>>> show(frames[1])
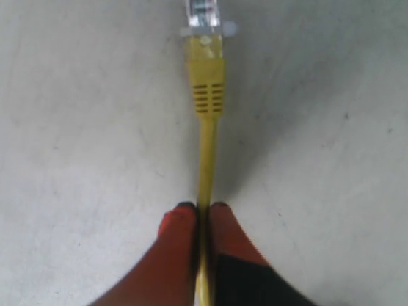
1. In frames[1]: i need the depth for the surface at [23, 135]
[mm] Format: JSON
{"answer_mm": 128}
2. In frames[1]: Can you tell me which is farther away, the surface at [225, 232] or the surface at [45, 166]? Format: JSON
{"answer": "surface at [45, 166]"}
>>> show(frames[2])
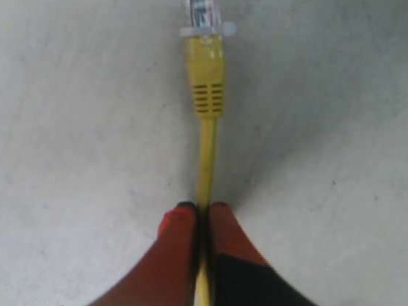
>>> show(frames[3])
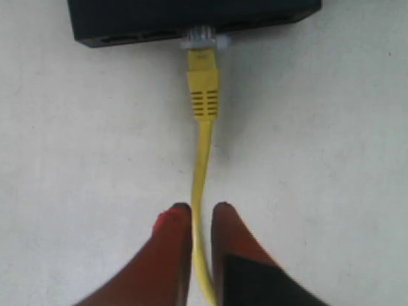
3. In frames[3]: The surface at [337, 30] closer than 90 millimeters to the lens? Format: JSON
{"answer": false}
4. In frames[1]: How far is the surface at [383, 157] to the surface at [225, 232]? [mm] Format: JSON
{"answer_mm": 80}
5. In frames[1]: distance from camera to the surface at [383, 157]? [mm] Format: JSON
{"answer_mm": 141}
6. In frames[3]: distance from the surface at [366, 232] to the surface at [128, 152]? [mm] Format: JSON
{"answer_mm": 107}
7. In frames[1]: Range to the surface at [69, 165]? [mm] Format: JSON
{"answer_mm": 132}
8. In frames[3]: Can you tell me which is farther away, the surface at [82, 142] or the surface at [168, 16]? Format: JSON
{"answer": "surface at [82, 142]"}
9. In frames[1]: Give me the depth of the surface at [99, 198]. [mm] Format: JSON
{"answer_mm": 137}
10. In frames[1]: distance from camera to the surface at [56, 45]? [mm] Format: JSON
{"answer_mm": 120}
